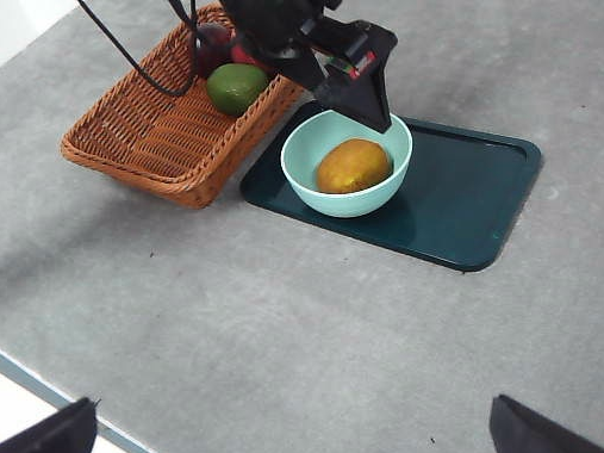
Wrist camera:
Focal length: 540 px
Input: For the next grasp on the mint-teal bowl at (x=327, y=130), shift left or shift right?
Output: I'd say right.
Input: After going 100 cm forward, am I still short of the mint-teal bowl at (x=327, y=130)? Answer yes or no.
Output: no
